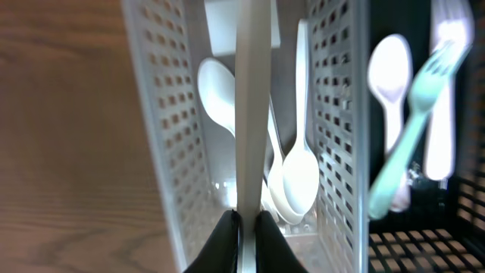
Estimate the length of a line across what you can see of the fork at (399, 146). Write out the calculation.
True size ≈ 15.4 cm
Edge pixels: (369, 209), (452, 42)
Apparent size = √((452 − 369)² + (209 − 42)²) = 186 px
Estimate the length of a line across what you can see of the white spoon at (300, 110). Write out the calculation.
True size ≈ 17.8 cm
Edge pixels: (300, 20), (300, 213)
Apparent size = 213 − 20 = 193 px
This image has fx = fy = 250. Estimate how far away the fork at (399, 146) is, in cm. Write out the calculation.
Distance from the camera = focal length × true size ÷ apparent size = 250 × 15.4 ÷ 186 = 20.7 cm
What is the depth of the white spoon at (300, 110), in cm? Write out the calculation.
Distance from the camera = focal length × true size ÷ apparent size = 250 × 17.8 ÷ 193 = 23.1 cm
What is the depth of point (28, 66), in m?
0.230
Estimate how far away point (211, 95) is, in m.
0.219
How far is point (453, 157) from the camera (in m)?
0.223
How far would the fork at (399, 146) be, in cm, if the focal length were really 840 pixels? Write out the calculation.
Distance from the camera = focal length × true size ÷ apparent size = 840 × 15.4 ÷ 186 = 69.5 cm
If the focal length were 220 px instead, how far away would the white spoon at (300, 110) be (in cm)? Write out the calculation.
Distance from the camera = focal length × true size ÷ apparent size = 220 × 17.8 ÷ 193 = 20.3 cm
